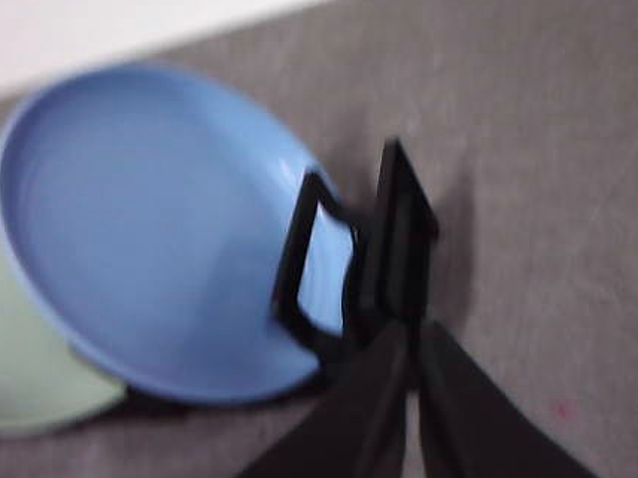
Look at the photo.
> Robot, how far forward along the tool axis is the blue plate at column 148, row 183 from your fingertips (centimetres)? Tell me briefly.
Around 24 centimeters to go.
> Should the end effector go left or right so it's aligned with the blue plate at column 148, row 183? Tell me briefly.
From what I can see, left.
> Gripper needs to go left or right to reach the pale green plate at column 2, row 377? Tell me briefly.
Confirmed: left.
> how far ahead of the gripper tips is the pale green plate at column 2, row 377 along its axis
Use centimetres. Tell me briefly.
I'd say 21 centimeters.
> vertical offset of the pale green plate at column 2, row 377 from the tool axis in the tool frame (centimetres)? Tell me briefly.
About 17 centimeters down.
